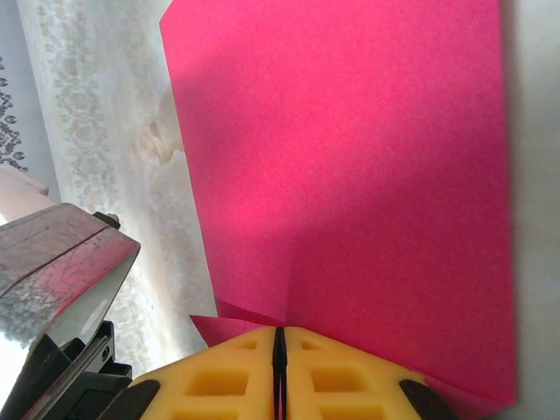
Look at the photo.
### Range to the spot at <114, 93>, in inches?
7.8 inches

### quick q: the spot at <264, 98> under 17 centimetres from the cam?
Yes

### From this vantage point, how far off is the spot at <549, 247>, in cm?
4.6 centimetres

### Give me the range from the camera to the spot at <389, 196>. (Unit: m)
0.065 metres

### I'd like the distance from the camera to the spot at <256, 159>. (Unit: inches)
3.9 inches

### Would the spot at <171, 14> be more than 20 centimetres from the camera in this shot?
No

